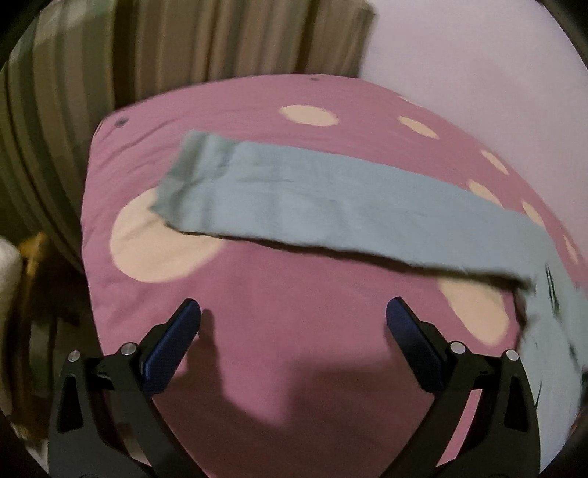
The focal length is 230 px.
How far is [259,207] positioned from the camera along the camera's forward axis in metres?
0.170

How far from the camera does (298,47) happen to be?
56.5cm

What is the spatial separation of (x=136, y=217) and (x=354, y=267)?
0.179m

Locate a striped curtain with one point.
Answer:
[183,48]

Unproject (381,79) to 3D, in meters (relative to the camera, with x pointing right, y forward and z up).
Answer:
(0.378, 0.736, 0.692)

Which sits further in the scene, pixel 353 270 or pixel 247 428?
pixel 353 270

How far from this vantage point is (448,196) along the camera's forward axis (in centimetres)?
23.4

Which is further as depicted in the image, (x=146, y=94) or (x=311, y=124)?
(x=146, y=94)

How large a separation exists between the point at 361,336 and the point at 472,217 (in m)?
0.220

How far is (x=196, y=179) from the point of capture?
0.586 feet

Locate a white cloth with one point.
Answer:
(14, 272)

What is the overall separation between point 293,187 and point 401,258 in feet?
0.346

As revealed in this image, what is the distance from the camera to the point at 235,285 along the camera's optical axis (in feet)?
0.448

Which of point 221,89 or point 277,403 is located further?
point 221,89

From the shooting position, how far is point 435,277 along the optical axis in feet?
0.532

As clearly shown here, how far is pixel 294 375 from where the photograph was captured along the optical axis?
0.351ft

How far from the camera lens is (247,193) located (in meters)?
0.178

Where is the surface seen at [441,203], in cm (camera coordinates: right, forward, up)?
(17.3, 22.2, 4.4)

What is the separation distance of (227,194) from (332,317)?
0.121m
